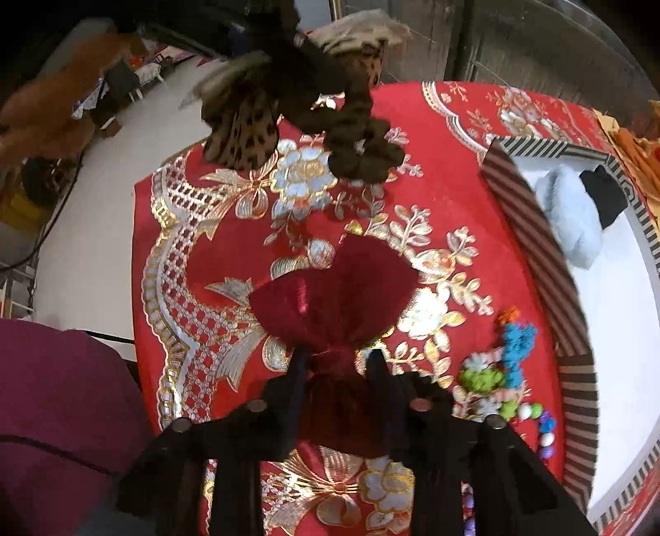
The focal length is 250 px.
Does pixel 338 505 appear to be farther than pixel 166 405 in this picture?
No

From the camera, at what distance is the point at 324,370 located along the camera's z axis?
116 mm

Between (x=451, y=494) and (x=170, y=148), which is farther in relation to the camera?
(x=170, y=148)

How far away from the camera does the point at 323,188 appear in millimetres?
162

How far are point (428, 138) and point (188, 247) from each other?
204mm

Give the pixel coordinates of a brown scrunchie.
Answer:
[363, 149]

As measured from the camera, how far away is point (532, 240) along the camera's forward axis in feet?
0.394

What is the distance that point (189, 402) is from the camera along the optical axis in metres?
0.130

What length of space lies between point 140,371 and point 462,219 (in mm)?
246

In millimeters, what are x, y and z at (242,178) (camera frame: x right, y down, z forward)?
(-70, -88, 174)

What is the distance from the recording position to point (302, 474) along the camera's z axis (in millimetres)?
114

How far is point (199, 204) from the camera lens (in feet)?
0.566

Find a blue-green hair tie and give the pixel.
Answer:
(499,362)

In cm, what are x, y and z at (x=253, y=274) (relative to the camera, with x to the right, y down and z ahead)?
(-4.8, -1.1, 15.0)

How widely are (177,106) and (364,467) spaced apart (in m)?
2.849

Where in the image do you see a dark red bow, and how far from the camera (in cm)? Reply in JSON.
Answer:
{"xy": [334, 289], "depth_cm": 12.6}

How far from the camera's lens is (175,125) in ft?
4.877

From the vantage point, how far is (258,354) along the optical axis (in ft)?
0.446

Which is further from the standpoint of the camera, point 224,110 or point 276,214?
point 276,214

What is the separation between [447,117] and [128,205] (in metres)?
1.904
